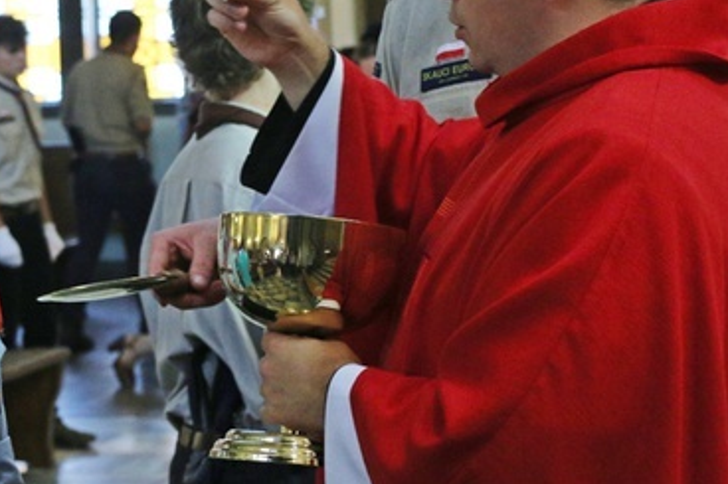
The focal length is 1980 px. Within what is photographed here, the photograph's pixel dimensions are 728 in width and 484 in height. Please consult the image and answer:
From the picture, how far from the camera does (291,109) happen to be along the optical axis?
2.28 m

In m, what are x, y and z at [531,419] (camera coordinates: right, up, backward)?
(0.14, -0.15, -1.65)

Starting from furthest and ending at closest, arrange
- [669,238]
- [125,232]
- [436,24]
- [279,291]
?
[125,232]
[436,24]
[279,291]
[669,238]

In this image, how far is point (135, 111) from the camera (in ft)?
37.0

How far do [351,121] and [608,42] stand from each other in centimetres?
47

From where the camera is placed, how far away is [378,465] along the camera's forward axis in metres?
1.75

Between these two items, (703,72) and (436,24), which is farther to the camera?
(436,24)

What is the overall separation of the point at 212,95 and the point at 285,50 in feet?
4.14

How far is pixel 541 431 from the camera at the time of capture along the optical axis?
5.40 feet

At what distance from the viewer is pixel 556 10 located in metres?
1.83

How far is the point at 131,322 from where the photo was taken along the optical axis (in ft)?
41.0

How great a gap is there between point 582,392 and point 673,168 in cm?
20

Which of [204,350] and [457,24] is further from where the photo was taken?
[204,350]

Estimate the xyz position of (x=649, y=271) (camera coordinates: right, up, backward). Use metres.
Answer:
(0.24, -0.02, -1.66)

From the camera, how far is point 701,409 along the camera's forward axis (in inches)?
66.3

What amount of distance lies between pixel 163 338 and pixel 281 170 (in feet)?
3.65

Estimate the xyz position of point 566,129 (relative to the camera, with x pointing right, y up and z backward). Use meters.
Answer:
(0.17, 0.10, -1.73)

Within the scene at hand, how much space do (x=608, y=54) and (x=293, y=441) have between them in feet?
1.71

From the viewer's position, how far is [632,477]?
1.65m

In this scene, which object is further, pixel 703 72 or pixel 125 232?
pixel 125 232

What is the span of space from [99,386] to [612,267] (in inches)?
333

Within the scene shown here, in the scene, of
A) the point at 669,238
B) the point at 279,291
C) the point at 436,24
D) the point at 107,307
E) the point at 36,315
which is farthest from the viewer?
the point at 107,307

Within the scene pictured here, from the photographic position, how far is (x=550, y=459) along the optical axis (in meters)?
1.65
